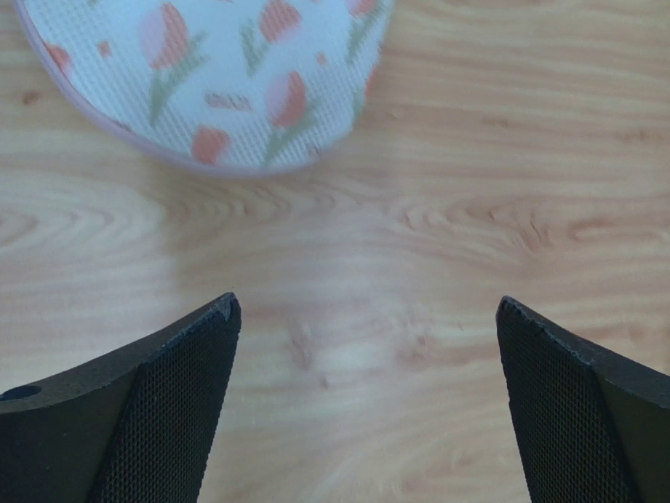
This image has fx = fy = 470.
Question: How much distance separates the camera from the pink edging in cm? Tell me briefly.
Answer: Around 23.5 centimeters.

Question: Is the pink edging to your left, gripper-wise?
Answer: Yes.

